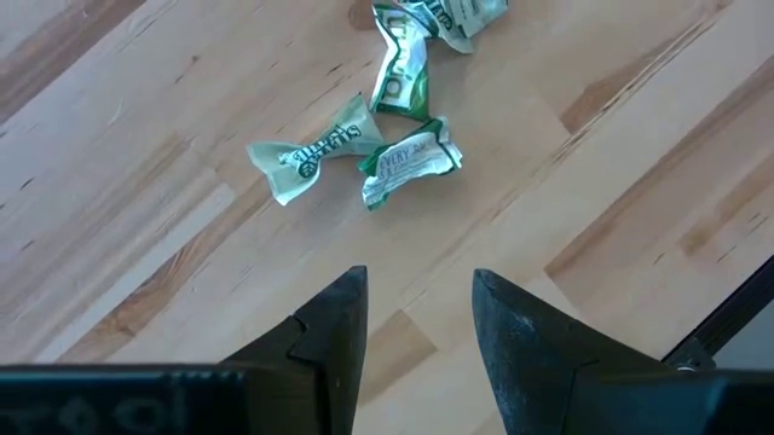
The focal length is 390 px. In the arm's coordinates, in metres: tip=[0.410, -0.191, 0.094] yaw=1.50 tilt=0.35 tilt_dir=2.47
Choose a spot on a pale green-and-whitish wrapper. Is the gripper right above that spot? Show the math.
Pale green-and-whitish wrapper: at (286, 161)
Spot straight below the gripper: (376, 248)
Offset right in the image ~ -0.042 m
Offset up in the image ~ 0.041 m
Image right, in the arm's axes = (cos(yaw), sin(yaw)) = (cos(1.50), sin(1.50)) = (0.071, 0.997)
Image up, in the arm's axes = (-sin(yaw), cos(yaw)) = (-0.997, 0.071)
Move = offset right * image right + offset up * image up = -0.042 * (0.071, 0.997) + 0.041 * (-0.997, 0.071) = (-0.044, -0.039) m
Target = tip + move = (0.410, -0.191) + (-0.044, -0.039) = (0.366, -0.230) m
Length of the move = sqrt((-0.044)**2 + (-0.039)**2) = 0.059 m
Lined up (within 0.02 m)? 0.059 >= 0.02, so no
